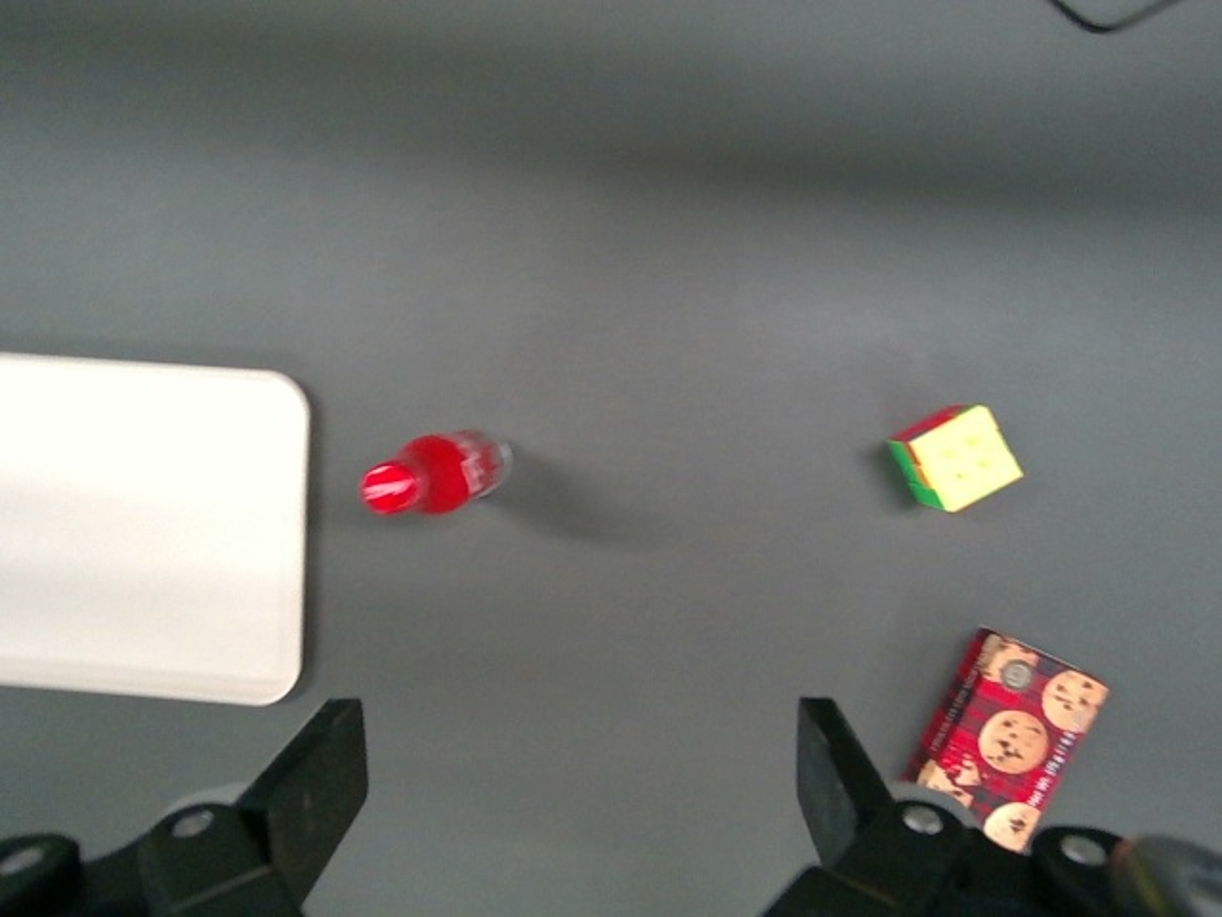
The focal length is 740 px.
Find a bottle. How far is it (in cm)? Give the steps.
Position in the image: (440, 472)
Edges: (431, 434), (440, 512)
Size in pixels = √((440 − 431)² + (512 − 434)²) = 79 px
Physical size ≈ 5.1 cm
Distance = focal length × physical size / size in pixels = 740 × 5.1 / 79 = 47.8 cm
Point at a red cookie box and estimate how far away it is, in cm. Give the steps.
Position in the image: (1016, 715)
Edges: (967, 805), (1047, 653)
Size in pixels = √((1047 − 967)² + (805 − 653)²) = 172 px
Physical size ≈ 12.7 cm
Distance = focal length × physical size / size in pixels = 740 × 12.7 / 172 = 54.6 cm
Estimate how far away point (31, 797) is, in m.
0.615
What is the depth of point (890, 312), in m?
0.557
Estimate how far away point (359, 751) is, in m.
0.141
